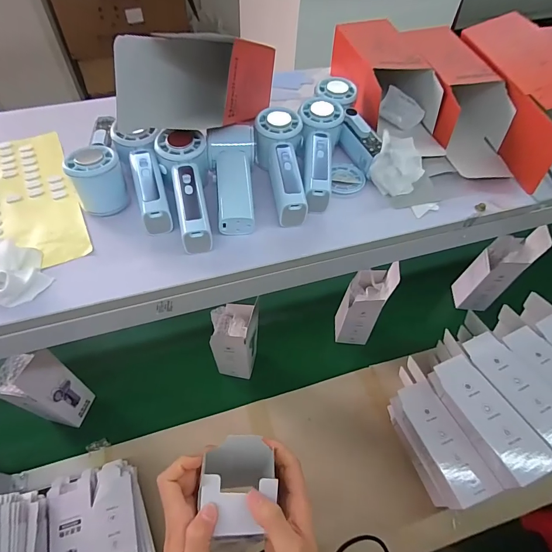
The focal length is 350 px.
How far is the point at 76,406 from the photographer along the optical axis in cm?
67.0

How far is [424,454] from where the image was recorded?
0.603 meters

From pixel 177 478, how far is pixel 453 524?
57.0 cm

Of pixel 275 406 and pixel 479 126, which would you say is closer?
pixel 479 126

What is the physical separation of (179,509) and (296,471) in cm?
11.3

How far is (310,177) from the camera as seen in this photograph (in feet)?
1.367

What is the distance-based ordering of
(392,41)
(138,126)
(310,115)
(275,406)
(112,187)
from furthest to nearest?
(275,406), (392,41), (310,115), (112,187), (138,126)

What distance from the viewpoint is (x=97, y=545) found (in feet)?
1.737

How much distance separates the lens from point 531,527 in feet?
3.962

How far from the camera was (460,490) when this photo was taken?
0.544 meters

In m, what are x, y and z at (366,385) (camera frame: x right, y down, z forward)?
(0.197, 0.241, 0.773)

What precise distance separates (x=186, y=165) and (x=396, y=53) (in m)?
0.333

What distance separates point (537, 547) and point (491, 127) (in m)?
1.417

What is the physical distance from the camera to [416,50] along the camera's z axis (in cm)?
50.9

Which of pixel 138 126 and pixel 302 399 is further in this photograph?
pixel 302 399

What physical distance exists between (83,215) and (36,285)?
0.333ft

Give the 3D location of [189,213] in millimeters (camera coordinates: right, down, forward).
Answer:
(-92, -65, 370)

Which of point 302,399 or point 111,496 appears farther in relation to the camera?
point 302,399

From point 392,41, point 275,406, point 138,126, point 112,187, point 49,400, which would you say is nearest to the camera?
point 138,126

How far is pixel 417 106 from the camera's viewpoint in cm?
52.0

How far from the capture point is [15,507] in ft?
1.709

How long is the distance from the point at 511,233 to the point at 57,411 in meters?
0.996

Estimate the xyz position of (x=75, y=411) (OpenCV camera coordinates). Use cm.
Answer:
(-40.4, 27.3, 67.2)
